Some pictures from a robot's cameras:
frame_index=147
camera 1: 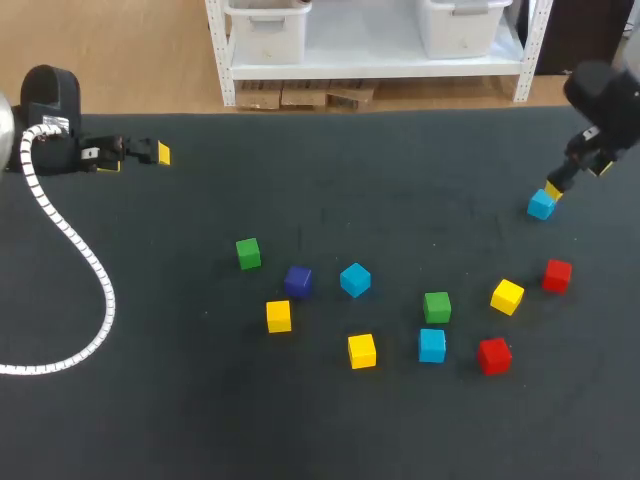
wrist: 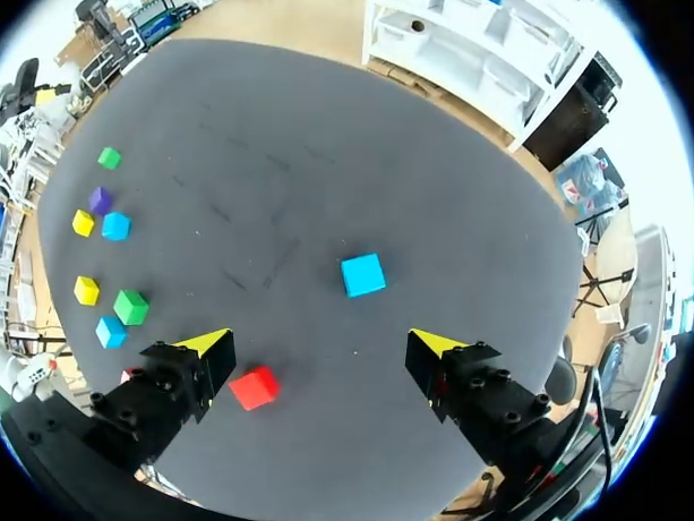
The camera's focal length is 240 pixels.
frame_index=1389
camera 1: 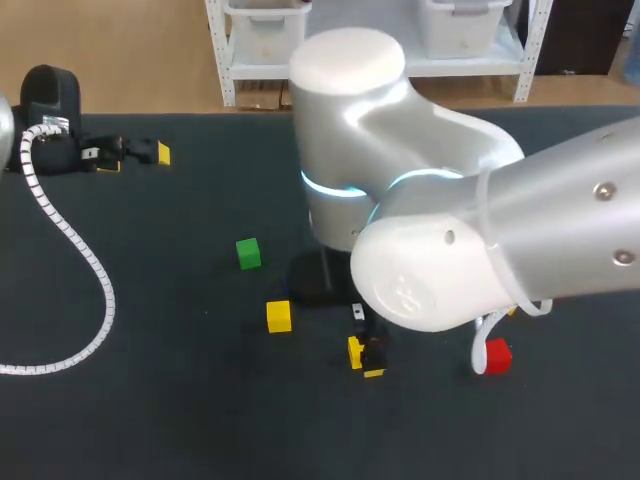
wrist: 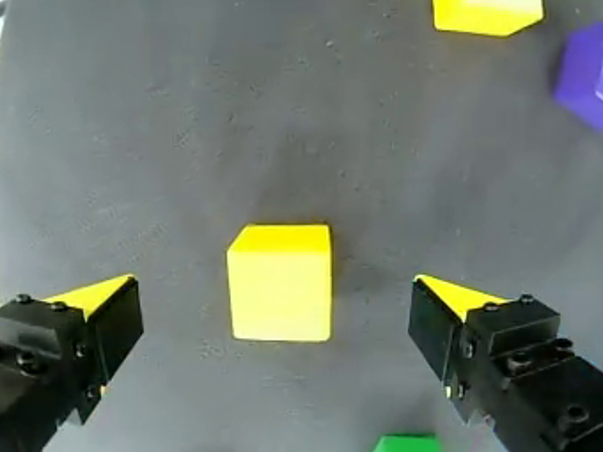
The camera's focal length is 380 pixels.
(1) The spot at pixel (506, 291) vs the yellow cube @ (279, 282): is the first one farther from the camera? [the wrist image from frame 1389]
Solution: Yes.
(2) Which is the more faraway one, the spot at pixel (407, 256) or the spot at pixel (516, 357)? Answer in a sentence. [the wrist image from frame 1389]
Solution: From the camera's viewpoint, the farther of the spot at pixel (407, 256) and the spot at pixel (516, 357) is the spot at pixel (407, 256).
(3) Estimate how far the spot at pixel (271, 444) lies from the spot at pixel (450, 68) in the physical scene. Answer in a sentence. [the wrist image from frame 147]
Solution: The segment joining the spot at pixel (450, 68) and the spot at pixel (271, 444) has a length of 174.7cm.
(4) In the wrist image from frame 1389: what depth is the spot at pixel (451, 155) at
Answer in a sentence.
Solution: From where the picture was taken, the spot at pixel (451, 155) is about 12.2cm away.
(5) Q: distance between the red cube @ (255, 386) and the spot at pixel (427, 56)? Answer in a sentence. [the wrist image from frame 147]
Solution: Between the red cube @ (255, 386) and the spot at pixel (427, 56), the distance is 172.5cm.
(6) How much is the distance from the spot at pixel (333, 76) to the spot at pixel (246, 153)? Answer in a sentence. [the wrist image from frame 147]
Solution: The actual distance between the spot at pixel (333, 76) and the spot at pixel (246, 153) is close to 18.2cm.
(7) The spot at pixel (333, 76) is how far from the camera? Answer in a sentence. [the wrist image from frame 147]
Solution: As far as I can tell, the spot at pixel (333, 76) is 28.0cm from the camera.
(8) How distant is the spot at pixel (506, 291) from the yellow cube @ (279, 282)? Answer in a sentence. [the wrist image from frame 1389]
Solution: The distance separating the yellow cube @ (279, 282) and the spot at pixel (506, 291) is roughly 9.3cm.
